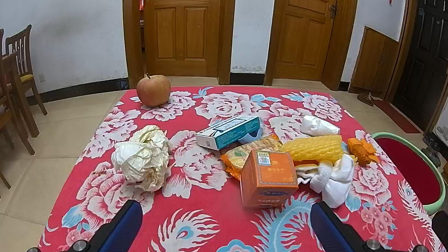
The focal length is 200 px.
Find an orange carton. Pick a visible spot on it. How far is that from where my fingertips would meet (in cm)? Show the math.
Where the fingertips would meet: at (226, 197), depth ≈ 13.1 cm
Orange carton: at (268, 178), depth ≈ 18.3 cm
Ahead = object depth - fingertip depth = 18.3 - 13.1 = 5.2 cm
Right of the fingertips ≈ 3.8 cm
Down from the fingertips ≈ -0.3 cm
Total distance = √(ahead² + right² + down²) = √(5.2² + 3.8² + (-0.3)²) = 6.4 cm
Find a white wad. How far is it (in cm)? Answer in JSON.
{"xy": [317, 126], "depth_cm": 32.4}
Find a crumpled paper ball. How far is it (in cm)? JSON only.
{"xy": [142, 158], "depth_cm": 19.2}
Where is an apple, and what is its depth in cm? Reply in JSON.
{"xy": [153, 90], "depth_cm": 35.6}
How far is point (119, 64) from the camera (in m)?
1.60
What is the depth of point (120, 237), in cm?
7.8
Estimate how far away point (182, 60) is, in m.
1.93
